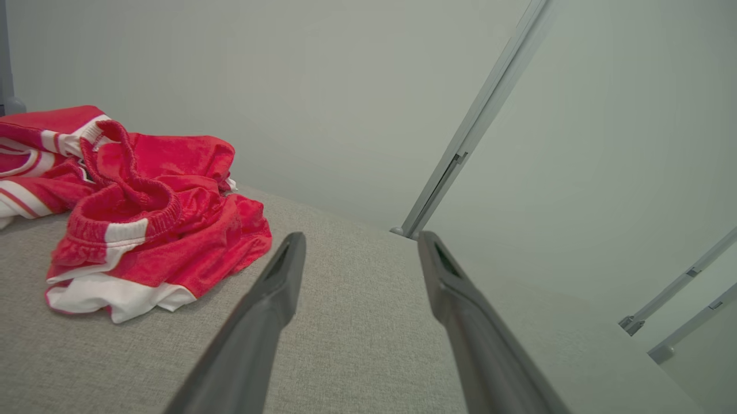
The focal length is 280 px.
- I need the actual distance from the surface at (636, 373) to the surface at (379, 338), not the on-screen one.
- 470 mm
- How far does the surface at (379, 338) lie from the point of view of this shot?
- 274 mm
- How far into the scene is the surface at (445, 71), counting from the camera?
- 624 mm
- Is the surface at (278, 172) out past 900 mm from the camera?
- No
